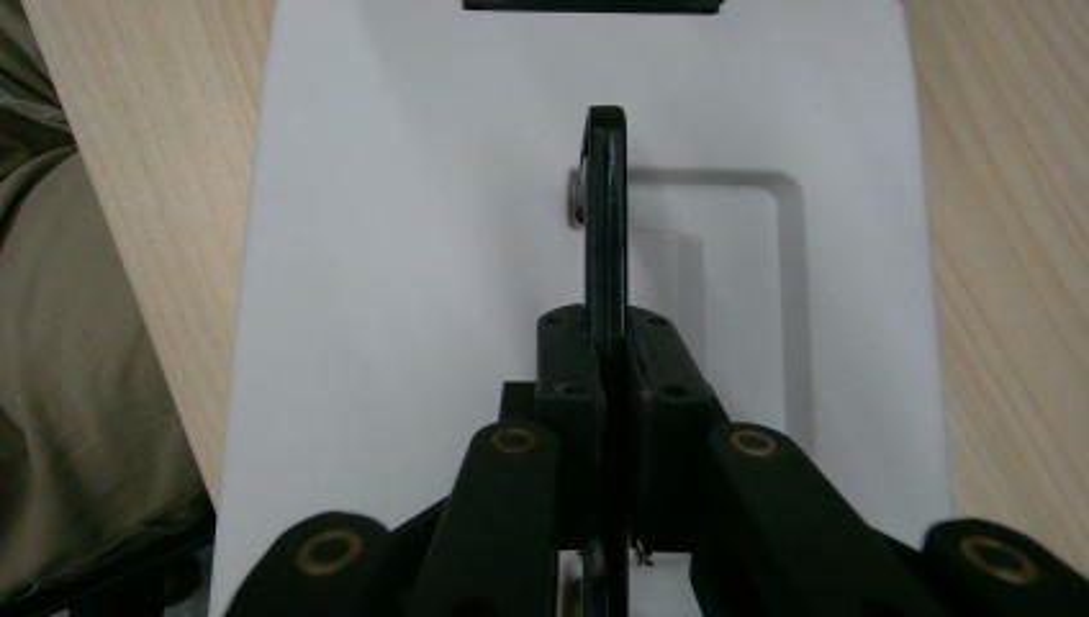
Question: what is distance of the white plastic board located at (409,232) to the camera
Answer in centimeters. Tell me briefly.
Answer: 13.7 centimetres, roughly.

